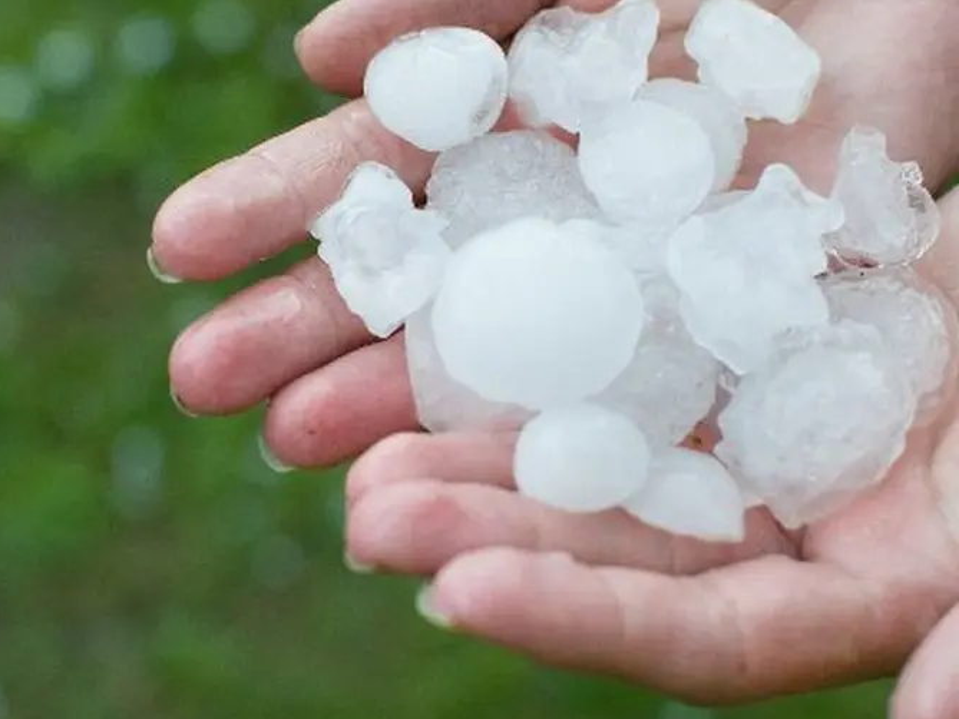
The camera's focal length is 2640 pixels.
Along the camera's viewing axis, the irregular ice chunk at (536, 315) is 42.6 centimeters out.
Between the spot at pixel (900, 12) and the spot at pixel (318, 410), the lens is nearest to the spot at pixel (318, 410).
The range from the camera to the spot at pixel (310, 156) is 47.1 centimeters.
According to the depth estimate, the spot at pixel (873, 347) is 43.3 centimeters from the camera.
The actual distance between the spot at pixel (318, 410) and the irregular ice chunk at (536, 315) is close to 4.0 centimeters.
